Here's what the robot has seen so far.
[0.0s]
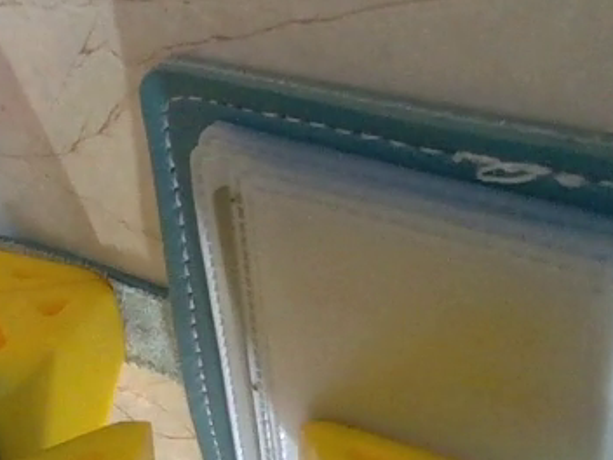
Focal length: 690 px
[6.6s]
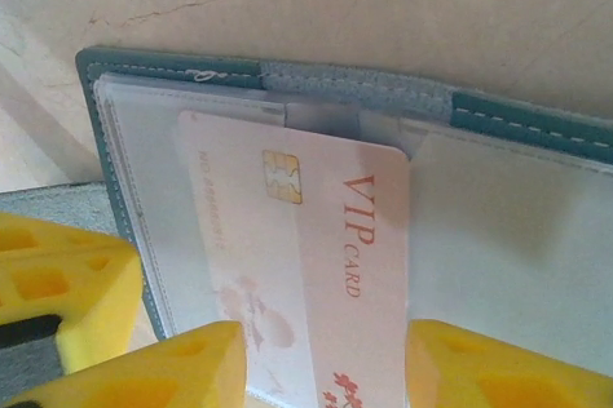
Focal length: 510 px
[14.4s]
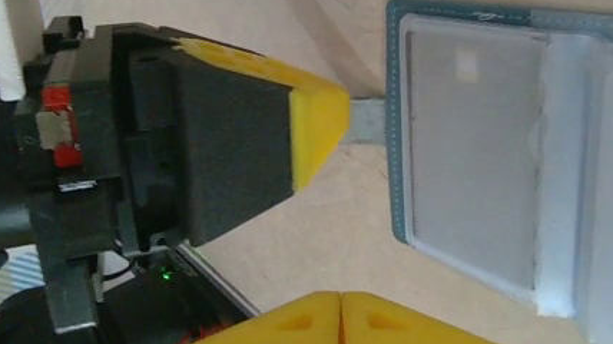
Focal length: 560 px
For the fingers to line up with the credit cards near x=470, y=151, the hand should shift 4.5 cm right.
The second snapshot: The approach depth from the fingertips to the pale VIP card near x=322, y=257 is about 2.5 cm.
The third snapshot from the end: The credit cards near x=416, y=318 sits 3.7 cm from the gripper's fingertips.
